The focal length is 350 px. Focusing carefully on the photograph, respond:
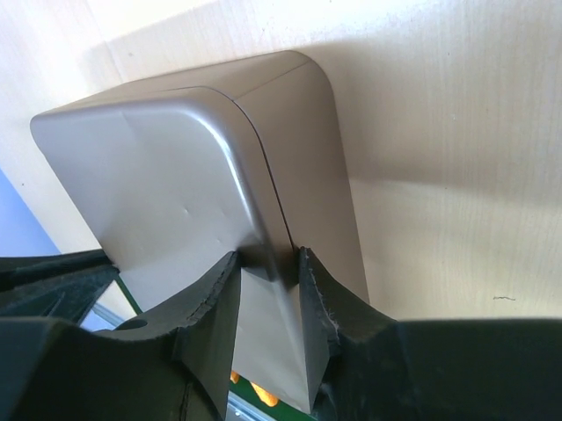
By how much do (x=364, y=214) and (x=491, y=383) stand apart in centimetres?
14.8

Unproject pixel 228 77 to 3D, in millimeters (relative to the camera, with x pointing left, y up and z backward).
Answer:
(20, 50, -131)

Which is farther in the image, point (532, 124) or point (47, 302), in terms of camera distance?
point (47, 302)

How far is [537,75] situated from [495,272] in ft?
0.271

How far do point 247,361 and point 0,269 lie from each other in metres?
0.188

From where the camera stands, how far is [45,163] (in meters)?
0.454

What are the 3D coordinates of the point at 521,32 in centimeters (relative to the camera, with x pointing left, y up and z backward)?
(-7.0, 5.2, -10.0)

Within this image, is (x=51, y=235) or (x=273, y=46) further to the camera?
(x=51, y=235)

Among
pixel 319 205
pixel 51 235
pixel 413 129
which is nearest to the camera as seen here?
pixel 413 129

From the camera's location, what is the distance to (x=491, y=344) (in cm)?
3.2

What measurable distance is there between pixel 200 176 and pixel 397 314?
0.462ft

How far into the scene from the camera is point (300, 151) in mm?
140

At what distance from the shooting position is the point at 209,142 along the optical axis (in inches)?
4.64

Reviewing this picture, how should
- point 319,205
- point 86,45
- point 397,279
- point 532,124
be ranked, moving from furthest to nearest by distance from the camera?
point 86,45
point 397,279
point 319,205
point 532,124

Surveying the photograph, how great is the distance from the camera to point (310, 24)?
13.8 centimetres

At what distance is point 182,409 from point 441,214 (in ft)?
0.412

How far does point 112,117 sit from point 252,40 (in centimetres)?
7.1

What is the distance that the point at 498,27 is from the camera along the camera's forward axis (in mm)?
103

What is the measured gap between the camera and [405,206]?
0.157 metres

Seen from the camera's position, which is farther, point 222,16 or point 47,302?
point 47,302

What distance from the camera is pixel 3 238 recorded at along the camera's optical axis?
0.645 m

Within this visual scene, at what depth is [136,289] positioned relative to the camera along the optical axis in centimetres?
27.0

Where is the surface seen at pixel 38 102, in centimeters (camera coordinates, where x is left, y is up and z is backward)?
(24.7, 11.0, -35.2)
